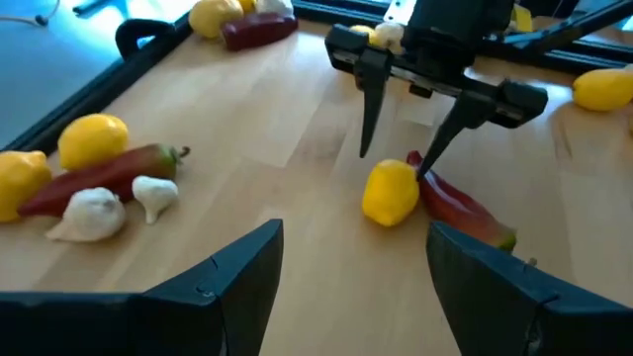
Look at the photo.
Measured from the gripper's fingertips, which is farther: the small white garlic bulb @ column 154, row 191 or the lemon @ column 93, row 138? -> the lemon
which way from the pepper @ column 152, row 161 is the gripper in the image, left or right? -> right
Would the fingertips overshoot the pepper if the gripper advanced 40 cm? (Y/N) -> Y
